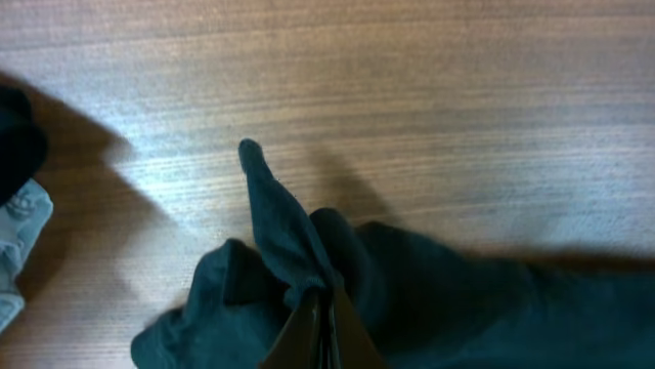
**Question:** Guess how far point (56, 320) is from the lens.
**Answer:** 18.5cm.

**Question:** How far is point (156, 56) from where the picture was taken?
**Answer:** 18.5cm.

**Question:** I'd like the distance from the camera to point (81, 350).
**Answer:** 18.6cm.

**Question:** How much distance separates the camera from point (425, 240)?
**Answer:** 19.2cm.

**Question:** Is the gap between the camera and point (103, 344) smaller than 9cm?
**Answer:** No.

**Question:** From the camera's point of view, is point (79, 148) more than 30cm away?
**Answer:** No.

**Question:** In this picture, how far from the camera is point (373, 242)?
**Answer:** 19.0cm.

